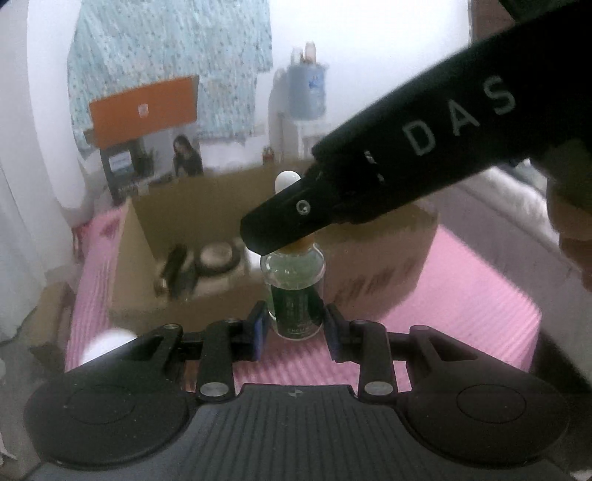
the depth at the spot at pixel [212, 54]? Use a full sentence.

Seen from the camera, the spot at pixel [212, 54] lies at a depth of 1.40m.

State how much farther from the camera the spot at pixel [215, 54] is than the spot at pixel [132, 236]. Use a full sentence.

Relative to the spot at pixel [132, 236], the spot at pixel [215, 54] is further back by 1.12m.

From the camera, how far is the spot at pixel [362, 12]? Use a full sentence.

The distance between the lens and the spot at pixel [362, 12] is 1.55m.

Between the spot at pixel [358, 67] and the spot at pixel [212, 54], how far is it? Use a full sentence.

The real-world distance between the spot at pixel [212, 54] and the spot at pixel [358, 67] is approximately 1.10m.

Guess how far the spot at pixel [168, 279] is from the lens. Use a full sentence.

In camera coordinates, the spot at pixel [168, 279] has a depth of 0.33m.

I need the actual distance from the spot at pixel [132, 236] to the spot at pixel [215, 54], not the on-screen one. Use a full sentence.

The distance from the spot at pixel [132, 236] to the spot at pixel [215, 54] is 1.66m.

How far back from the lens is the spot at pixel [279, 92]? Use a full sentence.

As far as I can tell, the spot at pixel [279, 92] is 1.72m from the camera.

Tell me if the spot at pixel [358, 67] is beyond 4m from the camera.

nope

